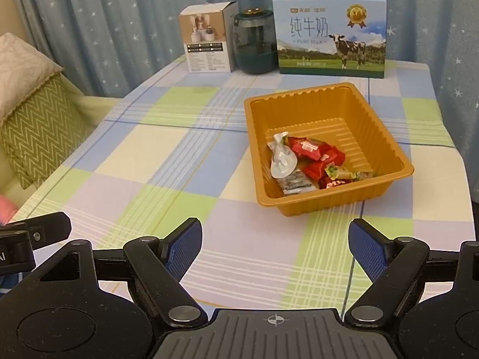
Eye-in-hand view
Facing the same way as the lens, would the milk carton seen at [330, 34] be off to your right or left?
right

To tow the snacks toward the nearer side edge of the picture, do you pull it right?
yes

